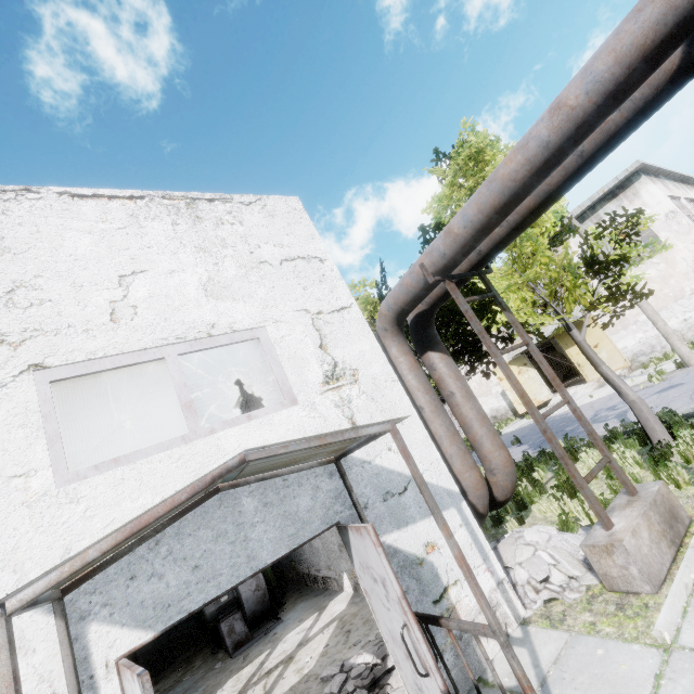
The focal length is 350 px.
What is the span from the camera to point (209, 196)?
609 cm

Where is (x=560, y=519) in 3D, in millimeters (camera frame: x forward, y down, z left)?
(6363, 3172, -3907)

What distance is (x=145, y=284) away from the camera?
4.78 metres

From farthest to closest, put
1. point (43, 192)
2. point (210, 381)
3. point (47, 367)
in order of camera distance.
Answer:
point (210, 381) > point (43, 192) > point (47, 367)

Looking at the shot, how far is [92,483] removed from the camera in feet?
11.5

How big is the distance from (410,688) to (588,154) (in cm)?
664

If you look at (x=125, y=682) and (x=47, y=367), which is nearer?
(x=125, y=682)

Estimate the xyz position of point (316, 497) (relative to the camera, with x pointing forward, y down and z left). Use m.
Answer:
(4.37, 1.89, 0.39)

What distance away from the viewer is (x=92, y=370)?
13.2 ft

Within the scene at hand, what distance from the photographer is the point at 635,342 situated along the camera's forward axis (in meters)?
21.4

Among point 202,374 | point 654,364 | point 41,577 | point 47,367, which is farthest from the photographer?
point 654,364

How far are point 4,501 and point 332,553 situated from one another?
768cm

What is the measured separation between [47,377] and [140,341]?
982 mm

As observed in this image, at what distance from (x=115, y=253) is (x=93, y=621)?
13.9 feet

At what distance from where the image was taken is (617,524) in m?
4.62

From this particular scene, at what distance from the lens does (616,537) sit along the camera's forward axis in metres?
4.34

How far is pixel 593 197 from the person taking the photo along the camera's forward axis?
21062 mm

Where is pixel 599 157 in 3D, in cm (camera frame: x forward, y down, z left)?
(455, -248, -331)

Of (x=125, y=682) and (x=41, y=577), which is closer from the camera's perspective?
(x=41, y=577)

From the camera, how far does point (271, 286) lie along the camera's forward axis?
5.70m

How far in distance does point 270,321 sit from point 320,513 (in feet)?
9.22

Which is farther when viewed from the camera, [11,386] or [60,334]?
[60,334]

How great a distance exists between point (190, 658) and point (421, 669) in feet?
34.4
